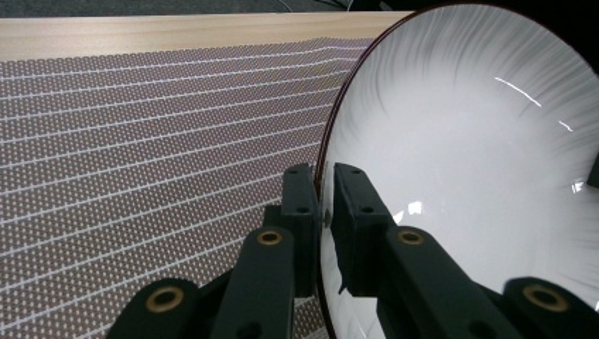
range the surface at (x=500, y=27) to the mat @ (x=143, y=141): 7 inches.
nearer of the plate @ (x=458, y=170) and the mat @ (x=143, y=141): The mat.
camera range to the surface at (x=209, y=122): 7 inches.
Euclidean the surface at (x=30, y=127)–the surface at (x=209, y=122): 3 inches.
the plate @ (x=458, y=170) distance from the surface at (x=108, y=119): 7 inches.
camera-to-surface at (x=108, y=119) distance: 6 inches.
